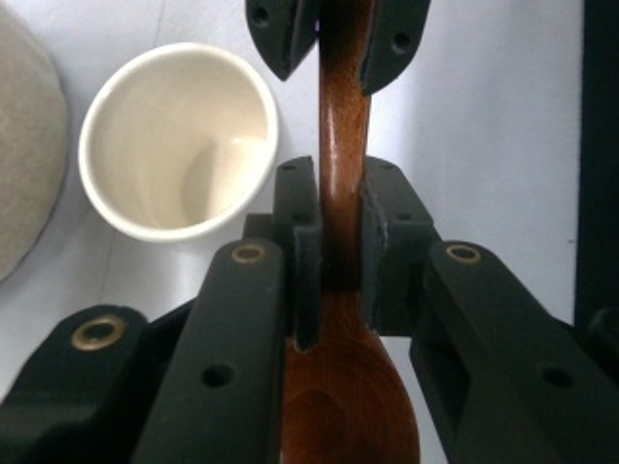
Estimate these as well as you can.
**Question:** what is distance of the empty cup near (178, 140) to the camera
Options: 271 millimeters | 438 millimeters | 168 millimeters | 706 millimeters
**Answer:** 168 millimeters

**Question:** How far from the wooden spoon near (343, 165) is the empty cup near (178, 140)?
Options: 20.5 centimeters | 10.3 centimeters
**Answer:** 10.3 centimeters

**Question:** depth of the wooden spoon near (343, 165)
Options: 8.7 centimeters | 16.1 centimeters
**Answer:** 8.7 centimeters

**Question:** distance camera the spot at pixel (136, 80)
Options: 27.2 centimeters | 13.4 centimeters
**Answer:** 13.4 centimeters

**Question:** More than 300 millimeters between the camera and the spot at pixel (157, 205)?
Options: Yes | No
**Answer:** No

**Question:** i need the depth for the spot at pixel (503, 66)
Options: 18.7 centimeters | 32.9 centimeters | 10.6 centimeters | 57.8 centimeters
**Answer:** 18.7 centimeters

